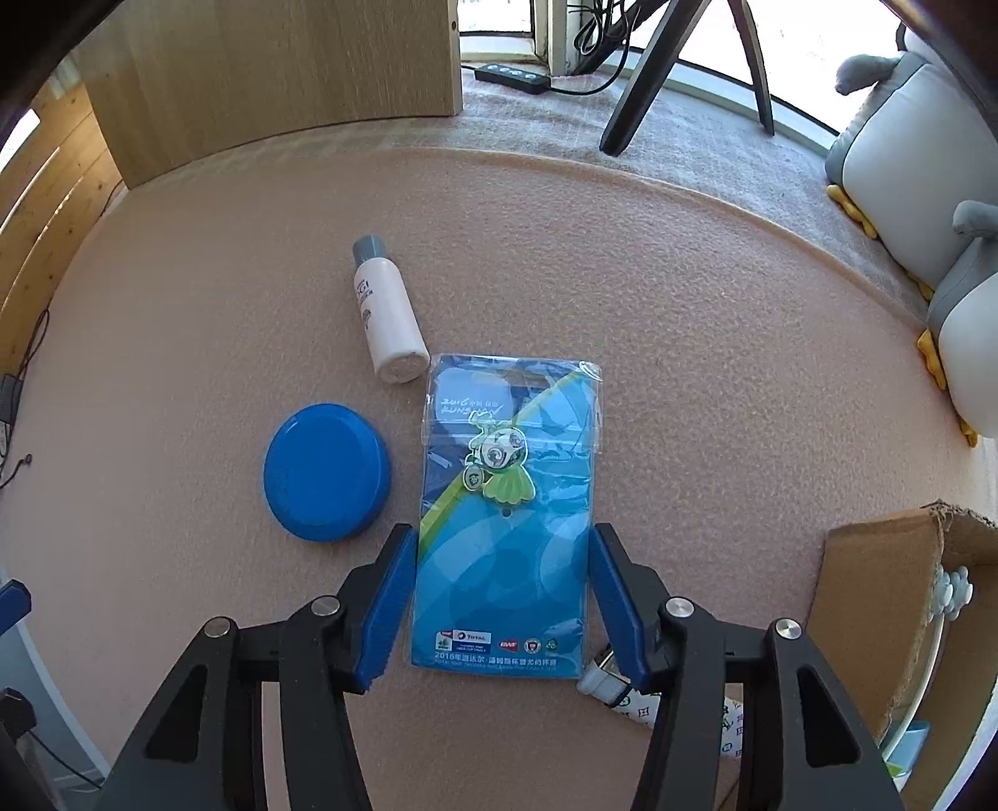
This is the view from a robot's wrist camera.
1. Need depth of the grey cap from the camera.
14.7 cm
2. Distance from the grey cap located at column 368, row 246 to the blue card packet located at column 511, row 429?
10.3 cm
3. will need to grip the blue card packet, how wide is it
5.4 cm
